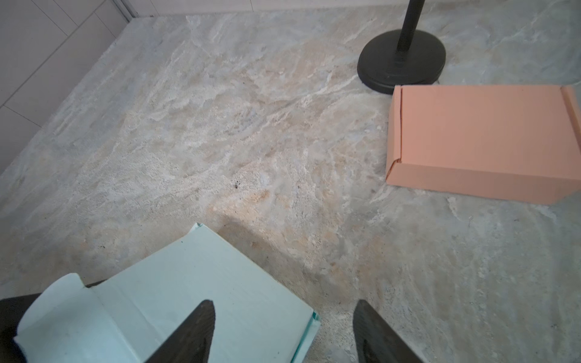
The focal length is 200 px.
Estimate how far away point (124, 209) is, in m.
0.316
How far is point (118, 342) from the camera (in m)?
0.131
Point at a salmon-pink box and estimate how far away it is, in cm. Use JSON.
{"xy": [489, 141], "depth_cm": 19.5}
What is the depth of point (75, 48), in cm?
53.4
